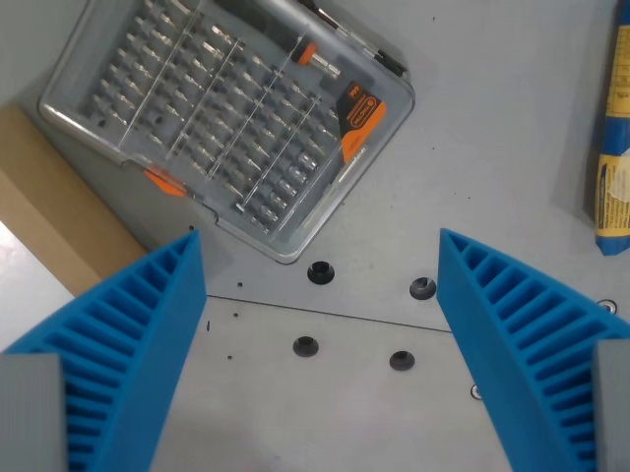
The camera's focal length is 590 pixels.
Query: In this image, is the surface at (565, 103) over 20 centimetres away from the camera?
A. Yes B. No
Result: A. Yes
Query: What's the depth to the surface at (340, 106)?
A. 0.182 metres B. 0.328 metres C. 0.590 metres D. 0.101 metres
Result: B. 0.328 metres
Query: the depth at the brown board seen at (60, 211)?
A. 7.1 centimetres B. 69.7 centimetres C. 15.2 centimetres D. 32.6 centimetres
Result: D. 32.6 centimetres
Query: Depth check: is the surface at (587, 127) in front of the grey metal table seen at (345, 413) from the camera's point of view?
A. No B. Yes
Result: B. Yes
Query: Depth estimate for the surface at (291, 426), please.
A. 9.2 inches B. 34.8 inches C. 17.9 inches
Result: C. 17.9 inches
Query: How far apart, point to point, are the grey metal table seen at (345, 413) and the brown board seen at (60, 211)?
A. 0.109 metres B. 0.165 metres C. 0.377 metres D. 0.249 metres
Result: D. 0.249 metres
